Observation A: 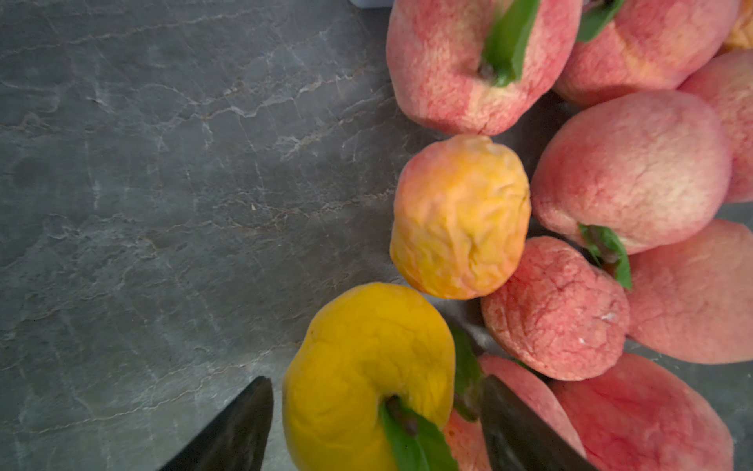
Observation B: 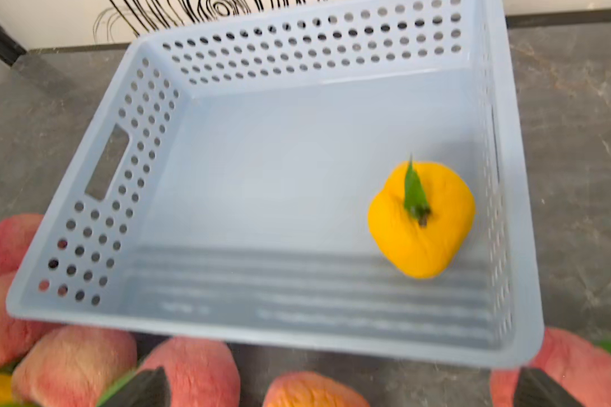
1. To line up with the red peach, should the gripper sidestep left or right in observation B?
left
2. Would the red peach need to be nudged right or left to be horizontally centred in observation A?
left
